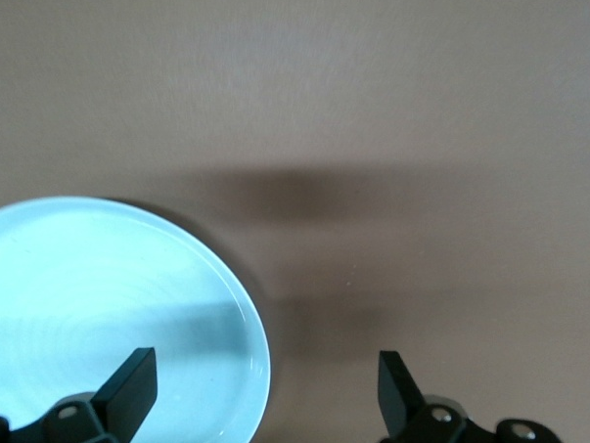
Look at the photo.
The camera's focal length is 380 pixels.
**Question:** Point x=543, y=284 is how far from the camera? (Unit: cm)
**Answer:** 21.0

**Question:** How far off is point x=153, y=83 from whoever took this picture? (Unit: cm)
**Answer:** 18.2

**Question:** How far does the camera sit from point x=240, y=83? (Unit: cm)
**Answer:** 18.3

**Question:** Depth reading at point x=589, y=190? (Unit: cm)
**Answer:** 19.9

